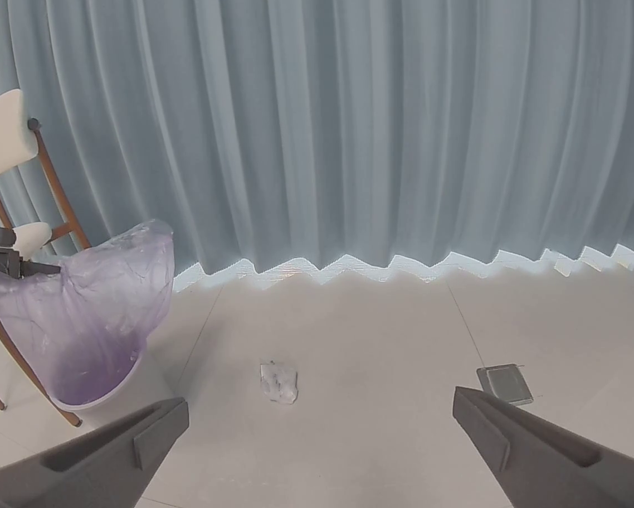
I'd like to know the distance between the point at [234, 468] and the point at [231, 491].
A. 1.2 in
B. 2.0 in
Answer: B.
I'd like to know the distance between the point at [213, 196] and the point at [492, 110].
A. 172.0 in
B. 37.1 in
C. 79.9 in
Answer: B.
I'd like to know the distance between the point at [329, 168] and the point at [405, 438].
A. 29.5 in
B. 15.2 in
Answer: A.
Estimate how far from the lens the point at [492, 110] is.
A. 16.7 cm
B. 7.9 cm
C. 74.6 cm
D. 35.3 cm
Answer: C.
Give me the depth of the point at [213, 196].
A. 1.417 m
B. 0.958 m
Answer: B.
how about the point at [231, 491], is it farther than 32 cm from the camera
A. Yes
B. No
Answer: A.
